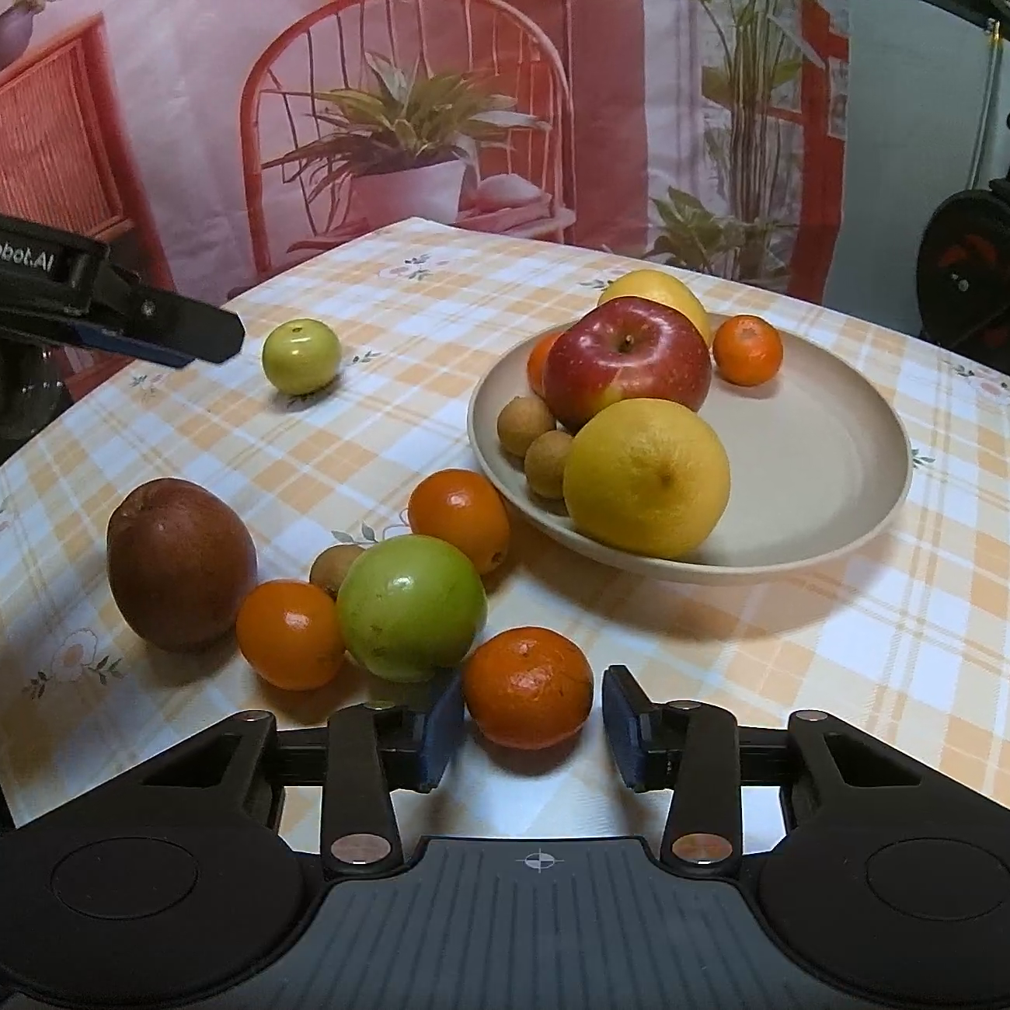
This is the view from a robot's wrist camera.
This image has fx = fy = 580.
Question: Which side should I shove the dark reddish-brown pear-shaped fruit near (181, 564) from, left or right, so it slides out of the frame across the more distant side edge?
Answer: left

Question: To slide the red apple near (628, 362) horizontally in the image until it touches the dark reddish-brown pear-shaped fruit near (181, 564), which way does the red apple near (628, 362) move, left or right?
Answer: left

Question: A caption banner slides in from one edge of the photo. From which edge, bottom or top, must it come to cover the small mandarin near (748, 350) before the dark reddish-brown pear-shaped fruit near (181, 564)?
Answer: top

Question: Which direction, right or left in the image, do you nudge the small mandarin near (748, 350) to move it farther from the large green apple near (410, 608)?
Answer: right

